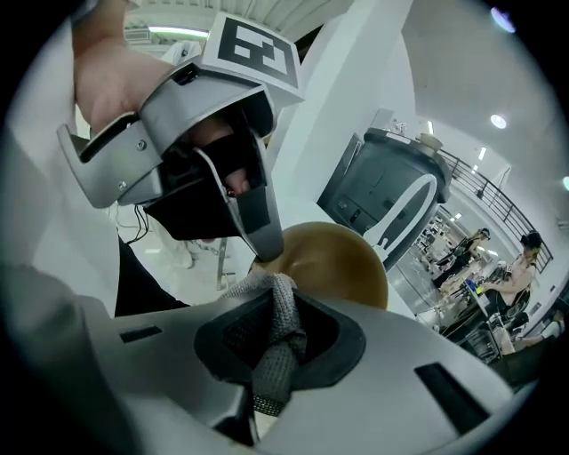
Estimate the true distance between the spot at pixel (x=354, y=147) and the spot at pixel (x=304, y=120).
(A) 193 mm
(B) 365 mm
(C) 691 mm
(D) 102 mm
(C) 691 mm

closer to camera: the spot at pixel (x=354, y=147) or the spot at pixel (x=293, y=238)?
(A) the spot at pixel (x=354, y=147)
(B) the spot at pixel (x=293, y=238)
(B) the spot at pixel (x=293, y=238)

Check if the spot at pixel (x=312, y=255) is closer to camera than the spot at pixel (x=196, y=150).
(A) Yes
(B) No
(B) No

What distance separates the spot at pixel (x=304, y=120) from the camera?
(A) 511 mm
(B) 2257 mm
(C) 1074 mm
(A) 511 mm

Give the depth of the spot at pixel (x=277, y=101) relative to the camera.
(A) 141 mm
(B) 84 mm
(B) 84 mm

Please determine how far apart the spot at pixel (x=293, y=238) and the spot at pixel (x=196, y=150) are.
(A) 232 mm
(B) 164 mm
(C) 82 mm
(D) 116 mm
(D) 116 mm

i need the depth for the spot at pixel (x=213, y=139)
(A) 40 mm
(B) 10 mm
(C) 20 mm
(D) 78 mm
(D) 78 mm

